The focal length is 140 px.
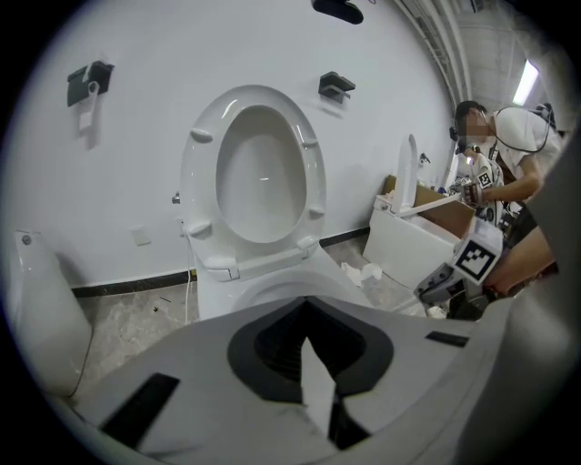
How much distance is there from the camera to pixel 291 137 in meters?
0.29

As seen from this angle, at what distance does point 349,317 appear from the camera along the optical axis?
69 millimetres

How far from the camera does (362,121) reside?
0.65 metres

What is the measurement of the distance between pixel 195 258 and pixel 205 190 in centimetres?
19.0

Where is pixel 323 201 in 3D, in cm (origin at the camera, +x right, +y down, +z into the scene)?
(9.1, -8.7, 37.0)

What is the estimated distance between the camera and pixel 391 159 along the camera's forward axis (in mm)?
947

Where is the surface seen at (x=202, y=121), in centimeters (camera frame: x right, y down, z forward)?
(-16.9, -20.7, 19.1)

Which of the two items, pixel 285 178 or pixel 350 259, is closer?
pixel 285 178

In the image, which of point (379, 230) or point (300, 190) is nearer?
point (300, 190)

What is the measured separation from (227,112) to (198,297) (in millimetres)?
388

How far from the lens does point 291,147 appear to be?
303mm

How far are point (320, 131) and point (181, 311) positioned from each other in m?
1.14

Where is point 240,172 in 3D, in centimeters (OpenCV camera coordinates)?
(-11.9, -14.1, 29.9)

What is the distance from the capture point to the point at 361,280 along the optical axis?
79.9 centimetres

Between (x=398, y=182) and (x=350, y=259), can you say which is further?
(x=350, y=259)

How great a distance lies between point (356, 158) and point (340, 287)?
0.86 meters

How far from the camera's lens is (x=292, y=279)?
0.39 metres

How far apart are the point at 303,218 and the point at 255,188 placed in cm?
14.3

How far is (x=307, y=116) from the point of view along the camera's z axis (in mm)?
533

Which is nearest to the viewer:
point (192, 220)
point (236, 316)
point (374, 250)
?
point (236, 316)

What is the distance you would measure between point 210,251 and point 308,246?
0.840ft

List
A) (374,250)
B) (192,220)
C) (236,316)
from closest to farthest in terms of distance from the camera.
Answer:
1. (236,316)
2. (192,220)
3. (374,250)

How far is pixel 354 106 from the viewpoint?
577mm
